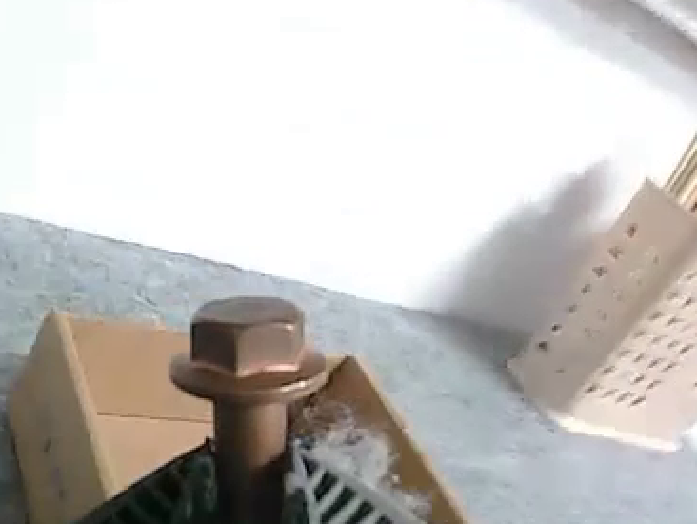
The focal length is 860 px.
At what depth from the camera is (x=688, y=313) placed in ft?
1.99

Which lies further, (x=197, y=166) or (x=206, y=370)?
(x=197, y=166)

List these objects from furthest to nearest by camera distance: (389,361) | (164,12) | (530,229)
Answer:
(530,229)
(389,361)
(164,12)

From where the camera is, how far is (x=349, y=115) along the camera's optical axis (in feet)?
1.78

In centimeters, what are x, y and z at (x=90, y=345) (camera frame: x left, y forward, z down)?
(10.1, 32.9, 3.3)

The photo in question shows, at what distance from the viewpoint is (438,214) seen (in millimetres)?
624

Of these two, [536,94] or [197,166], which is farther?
[536,94]

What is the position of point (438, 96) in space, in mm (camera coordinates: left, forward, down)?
(-57, 567, -105)

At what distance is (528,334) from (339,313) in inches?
8.25

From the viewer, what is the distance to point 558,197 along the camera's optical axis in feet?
2.19

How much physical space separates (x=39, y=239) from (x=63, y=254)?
1.6 centimetres

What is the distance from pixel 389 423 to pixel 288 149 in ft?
0.69

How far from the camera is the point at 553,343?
2.144ft

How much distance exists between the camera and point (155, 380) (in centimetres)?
35.5

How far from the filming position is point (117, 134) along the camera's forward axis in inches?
18.96

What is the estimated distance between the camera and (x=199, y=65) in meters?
0.48

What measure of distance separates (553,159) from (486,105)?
0.08 metres

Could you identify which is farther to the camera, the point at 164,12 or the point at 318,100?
the point at 318,100

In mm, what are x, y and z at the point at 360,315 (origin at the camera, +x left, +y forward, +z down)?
(-9, 628, 39)

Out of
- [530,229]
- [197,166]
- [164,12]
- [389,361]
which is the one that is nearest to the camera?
[164,12]

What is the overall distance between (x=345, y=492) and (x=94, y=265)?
395 mm

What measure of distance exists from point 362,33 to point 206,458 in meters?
0.43

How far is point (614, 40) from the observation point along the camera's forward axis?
604mm
